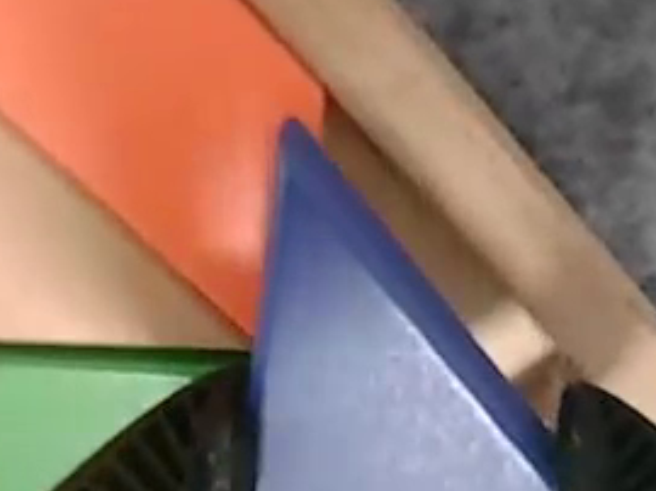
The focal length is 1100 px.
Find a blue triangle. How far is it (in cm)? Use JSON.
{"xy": [399, 450], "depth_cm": 11.7}
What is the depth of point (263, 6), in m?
0.11
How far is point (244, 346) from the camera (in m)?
0.13
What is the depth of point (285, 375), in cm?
11.6
